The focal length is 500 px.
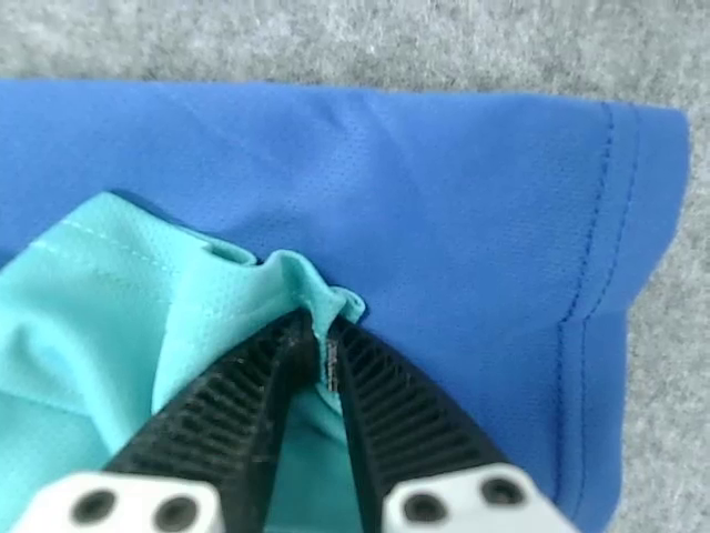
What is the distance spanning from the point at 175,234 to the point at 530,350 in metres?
0.09

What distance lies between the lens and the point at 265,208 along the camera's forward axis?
4.55 inches

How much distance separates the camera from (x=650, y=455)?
0.531 feet

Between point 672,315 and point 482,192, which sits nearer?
point 482,192

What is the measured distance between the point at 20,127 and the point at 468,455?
112mm

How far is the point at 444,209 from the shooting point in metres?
0.12

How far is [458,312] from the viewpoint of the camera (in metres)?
0.12

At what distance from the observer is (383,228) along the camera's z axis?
119mm

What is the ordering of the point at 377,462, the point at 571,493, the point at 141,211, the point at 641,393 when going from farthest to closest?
the point at 641,393 > the point at 571,493 > the point at 141,211 > the point at 377,462

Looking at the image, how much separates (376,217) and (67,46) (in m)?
0.08

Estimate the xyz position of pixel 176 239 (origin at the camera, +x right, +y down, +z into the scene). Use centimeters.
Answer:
(-3.9, -0.5, 11.5)

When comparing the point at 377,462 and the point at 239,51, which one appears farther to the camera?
the point at 239,51

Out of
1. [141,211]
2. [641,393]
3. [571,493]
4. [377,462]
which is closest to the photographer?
[377,462]

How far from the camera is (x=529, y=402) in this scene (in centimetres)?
13.2

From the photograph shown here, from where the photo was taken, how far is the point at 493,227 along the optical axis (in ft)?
0.39

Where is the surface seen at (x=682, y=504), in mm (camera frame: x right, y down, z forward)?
(111, 81, 166)

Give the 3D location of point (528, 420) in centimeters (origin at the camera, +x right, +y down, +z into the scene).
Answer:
(4.7, 4.2, 13.3)

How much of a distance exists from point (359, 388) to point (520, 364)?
0.05 m

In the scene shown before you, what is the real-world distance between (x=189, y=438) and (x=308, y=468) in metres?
0.05

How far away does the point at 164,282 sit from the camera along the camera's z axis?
0.385 ft

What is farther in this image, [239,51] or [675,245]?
[675,245]

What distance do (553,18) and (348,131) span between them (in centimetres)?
6.2

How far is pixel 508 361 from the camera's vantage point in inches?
5.05
